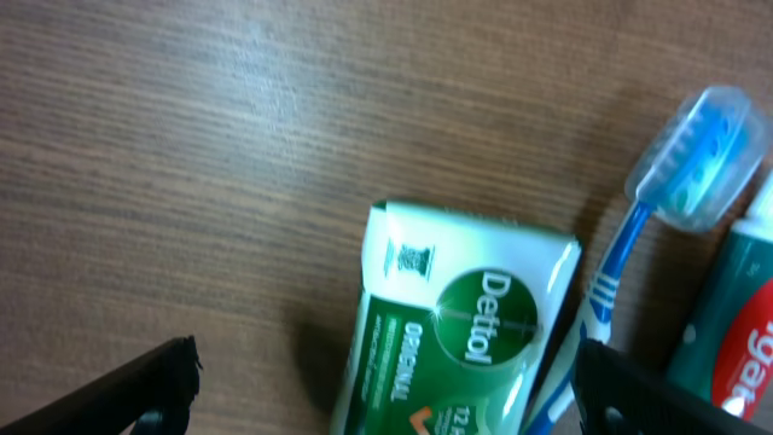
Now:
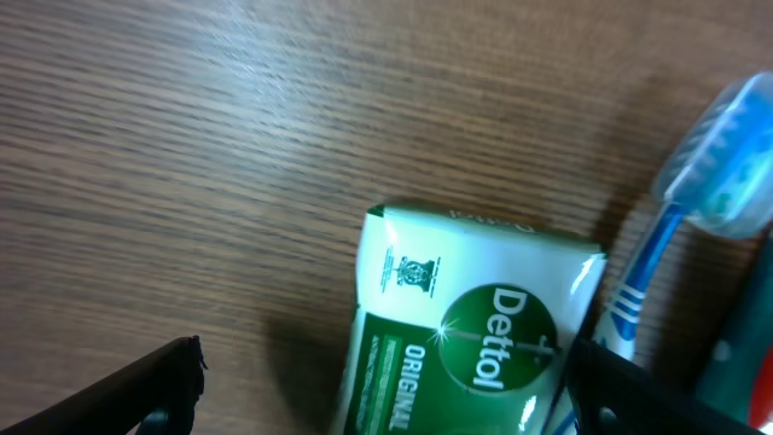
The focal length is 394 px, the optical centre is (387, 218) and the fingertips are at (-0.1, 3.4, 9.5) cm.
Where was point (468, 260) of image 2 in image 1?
[459, 247]
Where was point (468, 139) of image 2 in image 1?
[460, 144]
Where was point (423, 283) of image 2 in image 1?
[420, 268]
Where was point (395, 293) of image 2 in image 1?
[396, 277]
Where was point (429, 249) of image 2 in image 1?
[425, 238]
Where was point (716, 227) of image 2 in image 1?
[680, 222]
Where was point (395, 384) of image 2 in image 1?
[396, 358]
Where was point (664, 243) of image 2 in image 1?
[635, 236]
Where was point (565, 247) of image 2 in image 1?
[545, 236]
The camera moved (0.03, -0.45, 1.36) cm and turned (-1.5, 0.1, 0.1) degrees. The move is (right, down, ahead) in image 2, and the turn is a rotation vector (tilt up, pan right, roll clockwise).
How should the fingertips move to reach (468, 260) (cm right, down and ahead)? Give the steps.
In image 1: (459, 247)
Lens distortion: small
Without the rotation = (459, 247) rotated by (1.5, -0.1, -0.1) degrees = (458, 237)
Parallax in y = 237 - 260 = -23 px
Pixels from centre = 237 - 218 = 19 px
Depth = (focal length × move down - pixels from centre × move ahead) / parallax = (394 × (-0.45) - 19 × 1.36) / (-23) = (-177.3 - 25.84) / (-23) = -203.14 / (-23) = 8.8 cm
Right of the camera = (x - centre x) × depth / focal length = (468 - 387) × 8.8 / 394 = 1.8 cm
Down from the camera = (y - centre y) × depth / focal length = (260 - 218) × 8.8 / 394 = 0.9 cm
Offset = (right, down, depth) - fingertips = (1.8, 0.9, 8.8) - (-0.1, 3.4, 9.5) = (1.9, -2.5, -0.7) cm
Would the fingertips close on that exact spot? no
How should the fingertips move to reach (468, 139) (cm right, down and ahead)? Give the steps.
In image 1: (460, 144)
Lens distortion: small
Without the rotation = (460, 144) rotated by (1.5, -0.1, -0.1) degrees = (460, 133)
Parallax in x = 460 - 468 = -8 px, too small to triangulate
Depth ≈ 11.2 cm
Right of the camera = (x - centre x) × depth / focal length = (468 - 387) × 11.2 / 394 = 2.3 cm
Down from the camera = (y - centre y) × depth / focal length = (139 - 218) × 11.2 / 394 = -2.2 cm
Offset = (right, down, depth) - fingertips = (2.3, -2.2, 11.2) - (-0.1, 3.4, 9.5) = (2.4, -5.6, 1.7) cm
Would the fingertips close on that exact spot? no
